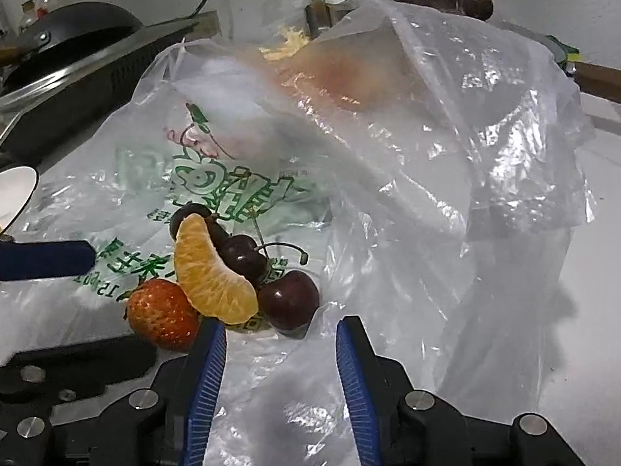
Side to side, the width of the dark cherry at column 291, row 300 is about 0.027 m.
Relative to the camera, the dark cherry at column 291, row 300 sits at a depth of 0.166 m.
